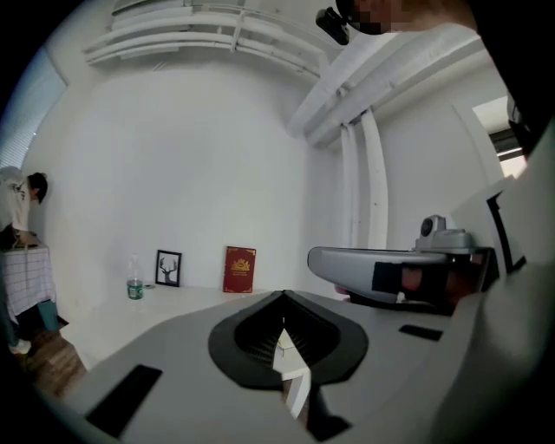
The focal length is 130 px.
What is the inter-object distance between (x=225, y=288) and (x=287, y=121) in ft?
4.49

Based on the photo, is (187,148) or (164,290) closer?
(164,290)

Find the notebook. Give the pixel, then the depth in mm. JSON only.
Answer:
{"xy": [239, 270], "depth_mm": 724}

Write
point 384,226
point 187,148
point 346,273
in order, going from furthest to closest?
point 187,148 > point 384,226 > point 346,273

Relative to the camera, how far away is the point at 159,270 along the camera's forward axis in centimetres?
57.6

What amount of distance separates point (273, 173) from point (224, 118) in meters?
0.59

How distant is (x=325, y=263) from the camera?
0.10 meters

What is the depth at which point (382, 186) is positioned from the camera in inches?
21.05

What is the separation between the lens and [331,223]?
1.05m

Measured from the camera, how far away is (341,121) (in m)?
0.72

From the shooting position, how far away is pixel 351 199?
0.69 metres

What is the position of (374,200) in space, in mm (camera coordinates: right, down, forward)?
(465, -110, 554)

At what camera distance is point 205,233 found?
714mm

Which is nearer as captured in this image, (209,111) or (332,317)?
(332,317)

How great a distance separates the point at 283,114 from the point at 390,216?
3.892ft

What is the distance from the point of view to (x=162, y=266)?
23.16 inches

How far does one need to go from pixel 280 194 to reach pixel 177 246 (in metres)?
0.74

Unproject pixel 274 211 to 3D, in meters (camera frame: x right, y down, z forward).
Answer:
(-0.029, -0.082, 0.881)
